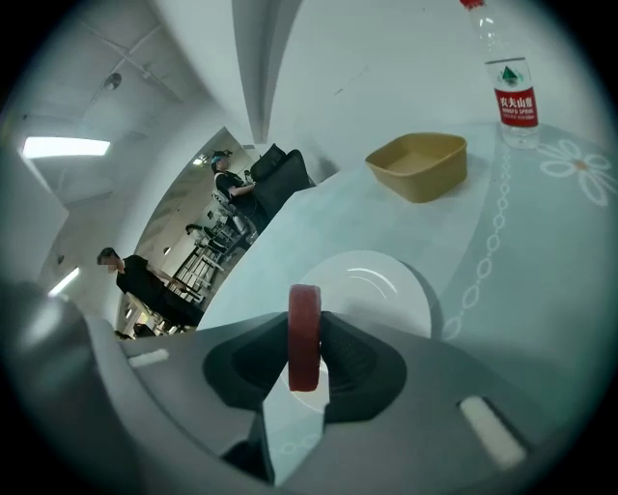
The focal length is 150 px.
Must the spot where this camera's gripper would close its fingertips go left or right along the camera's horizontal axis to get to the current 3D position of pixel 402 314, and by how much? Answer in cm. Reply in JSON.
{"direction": "right", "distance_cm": 7.9}

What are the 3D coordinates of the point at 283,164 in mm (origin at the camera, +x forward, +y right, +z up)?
(1006, -196, 598)

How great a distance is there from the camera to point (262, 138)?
2.128 meters

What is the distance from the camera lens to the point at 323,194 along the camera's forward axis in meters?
0.389

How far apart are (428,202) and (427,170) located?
0.044m

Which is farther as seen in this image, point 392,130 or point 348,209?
point 392,130

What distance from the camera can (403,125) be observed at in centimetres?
36.7

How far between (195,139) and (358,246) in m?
3.338

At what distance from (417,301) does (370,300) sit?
4.2 cm

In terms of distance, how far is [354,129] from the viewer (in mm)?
570

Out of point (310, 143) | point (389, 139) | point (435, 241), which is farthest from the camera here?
point (310, 143)

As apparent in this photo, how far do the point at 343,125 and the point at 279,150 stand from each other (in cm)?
52.3

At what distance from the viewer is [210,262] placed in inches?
145.96

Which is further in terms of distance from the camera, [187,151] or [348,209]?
[187,151]

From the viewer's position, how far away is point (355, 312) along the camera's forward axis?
0.127m

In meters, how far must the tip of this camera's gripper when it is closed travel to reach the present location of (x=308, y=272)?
0.093

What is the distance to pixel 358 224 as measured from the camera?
0.698 feet

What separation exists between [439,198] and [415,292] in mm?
129

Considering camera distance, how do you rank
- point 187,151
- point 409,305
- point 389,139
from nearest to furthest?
point 409,305 < point 389,139 < point 187,151

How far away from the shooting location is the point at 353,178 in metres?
0.340

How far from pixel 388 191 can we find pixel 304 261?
0.181 metres

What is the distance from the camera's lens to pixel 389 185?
0.201 metres

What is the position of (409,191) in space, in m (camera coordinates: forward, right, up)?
(0.152, 0.122, 0.064)

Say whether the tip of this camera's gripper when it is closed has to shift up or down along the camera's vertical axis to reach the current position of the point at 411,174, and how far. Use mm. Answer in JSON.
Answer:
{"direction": "up", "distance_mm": 129}

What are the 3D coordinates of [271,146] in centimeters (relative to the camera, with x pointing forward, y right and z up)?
(97.5, -28.9, 75.0)

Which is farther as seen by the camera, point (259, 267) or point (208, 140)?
point (208, 140)

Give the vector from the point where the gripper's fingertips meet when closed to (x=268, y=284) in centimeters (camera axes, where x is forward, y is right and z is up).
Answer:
(16.1, -7.1, -2.4)
